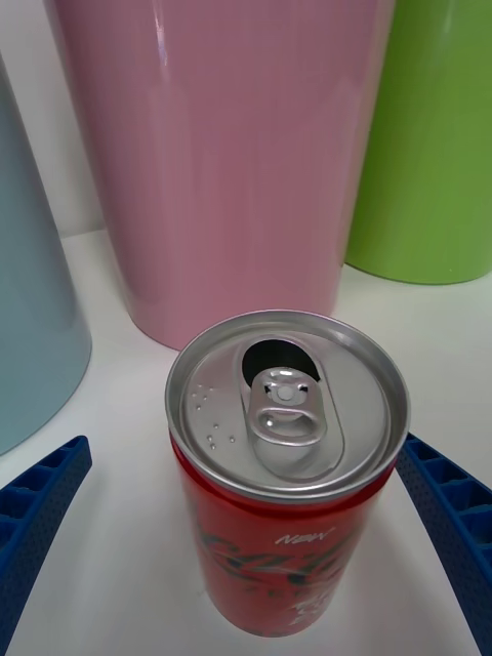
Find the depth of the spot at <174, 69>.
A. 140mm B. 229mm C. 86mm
A. 140mm
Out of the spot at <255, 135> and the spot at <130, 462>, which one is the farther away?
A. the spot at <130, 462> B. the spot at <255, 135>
A. the spot at <130, 462>
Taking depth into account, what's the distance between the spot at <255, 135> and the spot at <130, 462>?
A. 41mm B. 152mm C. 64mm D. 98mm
B. 152mm
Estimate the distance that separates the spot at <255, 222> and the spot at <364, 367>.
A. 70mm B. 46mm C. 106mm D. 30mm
C. 106mm
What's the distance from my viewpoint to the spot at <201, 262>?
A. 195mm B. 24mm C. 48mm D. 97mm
A. 195mm
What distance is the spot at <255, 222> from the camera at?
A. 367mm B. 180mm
B. 180mm
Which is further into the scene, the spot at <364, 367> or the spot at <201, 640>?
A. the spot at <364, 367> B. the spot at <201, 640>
B. the spot at <201, 640>
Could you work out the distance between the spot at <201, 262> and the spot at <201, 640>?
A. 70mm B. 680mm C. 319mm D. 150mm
D. 150mm
